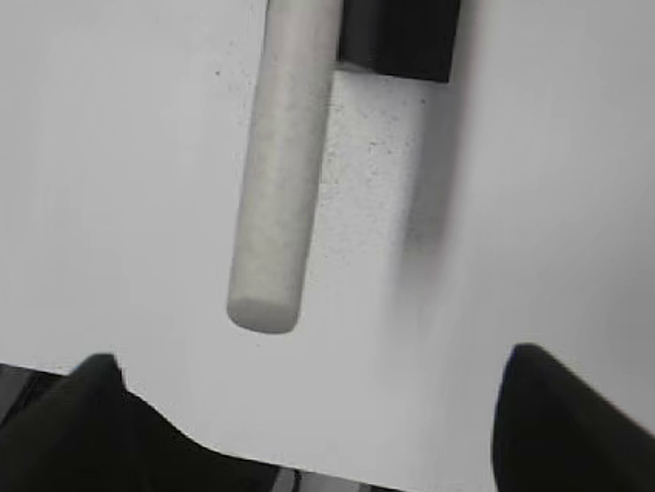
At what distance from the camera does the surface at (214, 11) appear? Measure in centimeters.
32.0

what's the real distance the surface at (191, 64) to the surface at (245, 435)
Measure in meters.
0.171

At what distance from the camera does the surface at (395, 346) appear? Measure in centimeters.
33.5

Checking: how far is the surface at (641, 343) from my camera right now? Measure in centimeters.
31.8

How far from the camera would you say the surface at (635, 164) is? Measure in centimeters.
30.5

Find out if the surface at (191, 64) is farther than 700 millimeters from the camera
no

